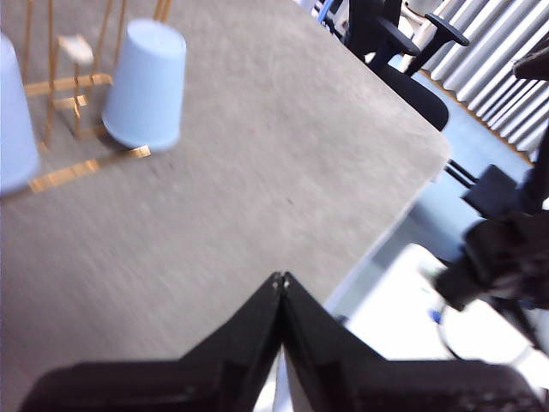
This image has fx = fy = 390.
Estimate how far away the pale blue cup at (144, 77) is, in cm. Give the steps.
Physical size: about 13.1 cm
Edge pixels: (138, 146), (150, 20)
Size in the image = sqrt((150 - 138)^2 + (146 - 20)^2) = 127 px
Distance from the camera = focal length * physical size / size in the image = 390 * 13.1 / 127 = 40.2 cm
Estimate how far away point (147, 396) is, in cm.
5.2
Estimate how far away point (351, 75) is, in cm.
86.3
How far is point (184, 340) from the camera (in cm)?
37.1
